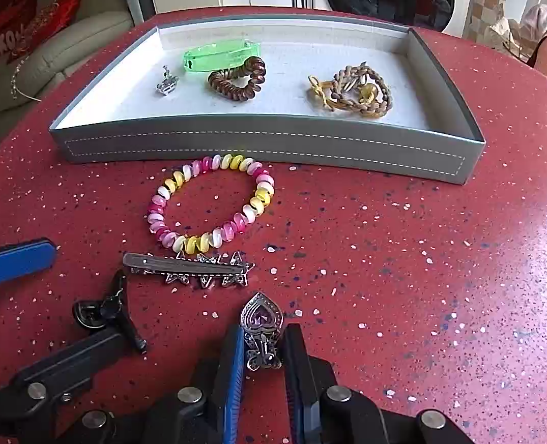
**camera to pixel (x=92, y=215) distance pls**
About 17.5 cm.

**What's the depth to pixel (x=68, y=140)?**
Looks like 18.7 cm.

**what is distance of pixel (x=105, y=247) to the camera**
It's 16.0 cm away.

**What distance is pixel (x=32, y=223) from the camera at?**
That's 17.7 cm.

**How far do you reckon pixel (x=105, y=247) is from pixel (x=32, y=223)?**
The distance is about 8.1 cm.

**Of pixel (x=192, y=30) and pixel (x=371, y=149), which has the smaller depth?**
That's pixel (x=371, y=149).

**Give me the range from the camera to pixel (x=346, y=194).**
Roughly 17.4 cm from the viewpoint.

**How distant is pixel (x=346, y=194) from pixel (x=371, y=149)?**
Best guess: 3.0 cm.

